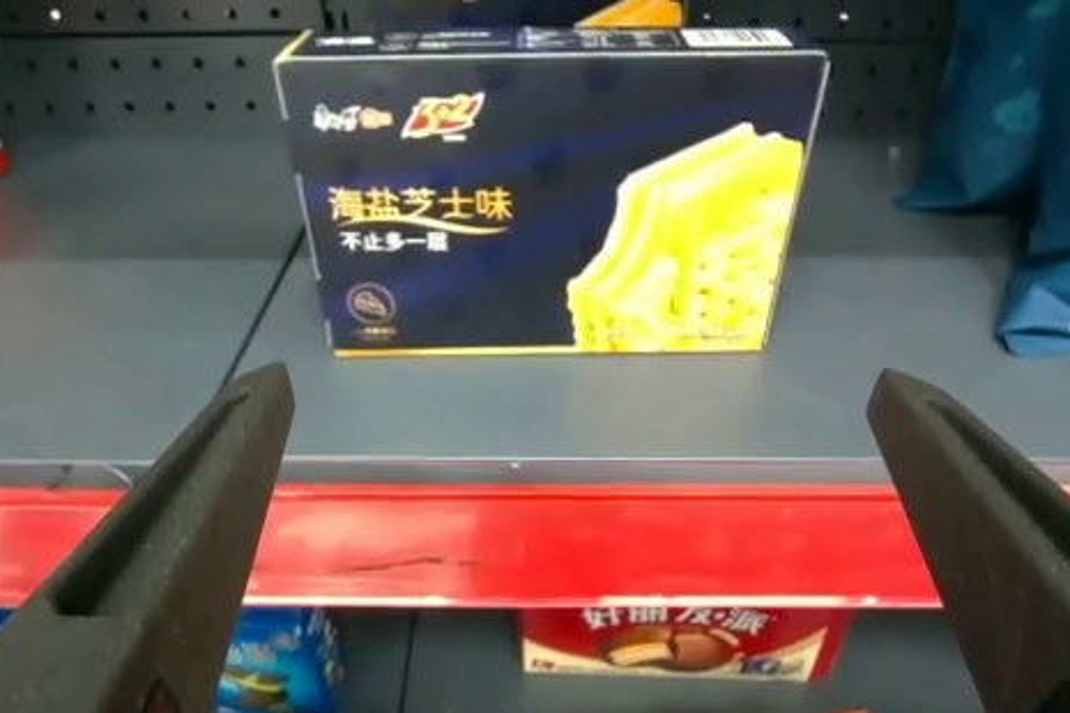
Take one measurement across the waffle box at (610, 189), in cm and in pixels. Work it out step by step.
Real size ≈ 20.5 cm
Edges: (299, 193), (800, 188)
Size in pixels = √((800 - 299)² + (193 - 188)²) = 501 px
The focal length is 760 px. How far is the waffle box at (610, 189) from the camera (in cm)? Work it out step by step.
Depth = focal length × real size / size in pixels = 760 × 20.5 / 501 = 31.1 cm
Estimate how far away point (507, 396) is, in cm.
32.2
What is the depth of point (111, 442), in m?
0.293
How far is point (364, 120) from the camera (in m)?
0.289
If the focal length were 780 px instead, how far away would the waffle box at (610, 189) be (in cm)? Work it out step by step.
Depth = focal length × real size / size in pixels = 780 × 20.5 / 501 = 31.9 cm
